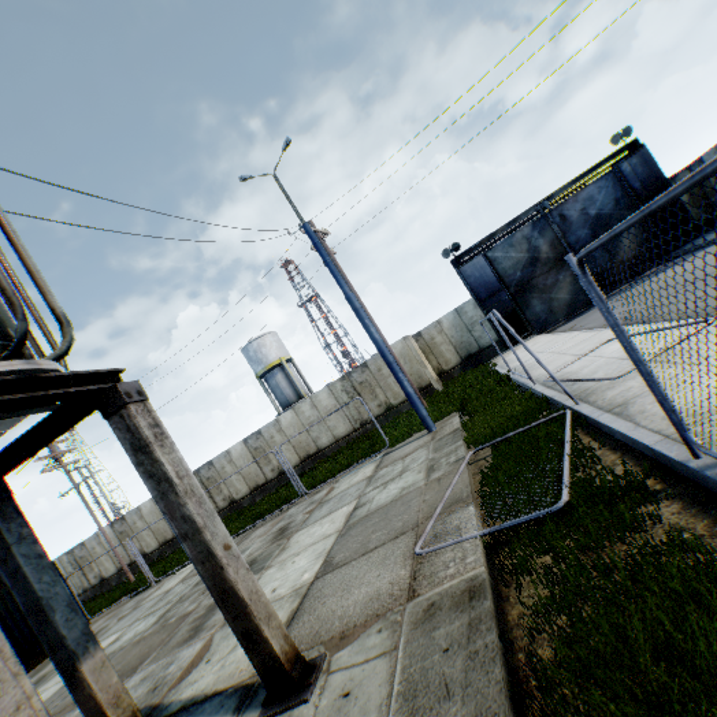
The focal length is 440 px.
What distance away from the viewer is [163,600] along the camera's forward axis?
42.0ft

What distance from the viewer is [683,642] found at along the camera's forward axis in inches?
92.6

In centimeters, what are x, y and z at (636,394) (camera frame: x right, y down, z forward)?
(410, 56, 648)

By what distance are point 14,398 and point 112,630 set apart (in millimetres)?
13557

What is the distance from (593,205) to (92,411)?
26503 mm

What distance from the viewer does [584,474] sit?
541 centimetres

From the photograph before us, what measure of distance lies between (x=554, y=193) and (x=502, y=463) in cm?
2232

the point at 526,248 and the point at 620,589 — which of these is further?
the point at 526,248

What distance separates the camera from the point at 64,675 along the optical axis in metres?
4.46

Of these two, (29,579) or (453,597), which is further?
(29,579)

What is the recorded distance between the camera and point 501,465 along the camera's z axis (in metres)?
7.12

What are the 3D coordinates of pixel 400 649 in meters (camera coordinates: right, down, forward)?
(0.37, 2.61, 3.76)

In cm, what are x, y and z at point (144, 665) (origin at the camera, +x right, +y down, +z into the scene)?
(-393, 565, 761)

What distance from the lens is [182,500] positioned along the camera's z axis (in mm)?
4123

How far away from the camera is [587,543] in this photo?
3.77 metres

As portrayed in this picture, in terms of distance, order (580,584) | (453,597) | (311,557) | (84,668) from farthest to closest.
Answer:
(311,557), (84,668), (453,597), (580,584)

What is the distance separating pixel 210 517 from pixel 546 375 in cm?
993

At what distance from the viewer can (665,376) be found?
256 inches

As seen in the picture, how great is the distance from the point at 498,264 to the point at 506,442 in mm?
19470

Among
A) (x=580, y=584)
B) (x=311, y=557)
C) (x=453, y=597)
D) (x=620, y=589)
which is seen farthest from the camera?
(x=311, y=557)

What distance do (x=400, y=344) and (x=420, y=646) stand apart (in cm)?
1986

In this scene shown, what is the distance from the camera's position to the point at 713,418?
4558 mm
